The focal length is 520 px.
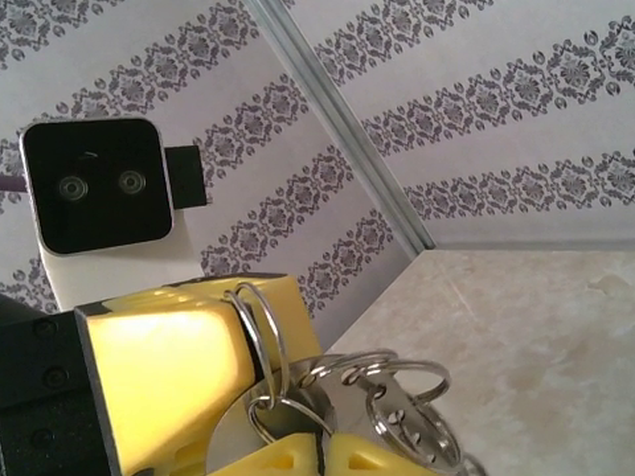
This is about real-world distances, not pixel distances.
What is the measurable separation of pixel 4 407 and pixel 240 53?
74.0 cm

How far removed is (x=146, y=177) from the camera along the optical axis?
17.6 cm

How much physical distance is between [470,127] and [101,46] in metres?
0.506

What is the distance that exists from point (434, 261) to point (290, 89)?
14.16 inches

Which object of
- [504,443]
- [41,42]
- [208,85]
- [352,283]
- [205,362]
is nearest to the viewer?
[205,362]

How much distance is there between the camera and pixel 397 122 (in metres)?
0.794

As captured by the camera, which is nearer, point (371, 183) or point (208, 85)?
point (208, 85)

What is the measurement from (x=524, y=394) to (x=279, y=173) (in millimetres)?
496

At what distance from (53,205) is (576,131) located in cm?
57.0

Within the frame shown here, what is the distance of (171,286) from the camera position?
15.0cm

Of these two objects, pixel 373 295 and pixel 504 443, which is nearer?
pixel 504 443

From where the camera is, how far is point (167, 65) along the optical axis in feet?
2.475

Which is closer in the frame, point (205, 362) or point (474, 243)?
point (205, 362)

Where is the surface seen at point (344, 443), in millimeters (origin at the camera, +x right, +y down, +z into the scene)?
(4, 34, 84)

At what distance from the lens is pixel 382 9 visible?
0.673 meters

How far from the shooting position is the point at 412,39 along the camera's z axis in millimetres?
669

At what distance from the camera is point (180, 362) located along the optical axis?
0.099 metres

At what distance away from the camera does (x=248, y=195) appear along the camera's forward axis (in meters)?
0.808

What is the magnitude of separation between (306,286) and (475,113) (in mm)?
372

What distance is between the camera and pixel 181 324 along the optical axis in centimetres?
10.0

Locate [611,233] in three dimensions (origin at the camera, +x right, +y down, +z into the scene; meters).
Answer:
(0.360, -0.005, 0.631)

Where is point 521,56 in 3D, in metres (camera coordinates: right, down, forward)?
(0.222, -0.197, 0.573)

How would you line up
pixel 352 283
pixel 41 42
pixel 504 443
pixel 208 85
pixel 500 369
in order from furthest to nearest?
pixel 352 283, pixel 208 85, pixel 41 42, pixel 500 369, pixel 504 443
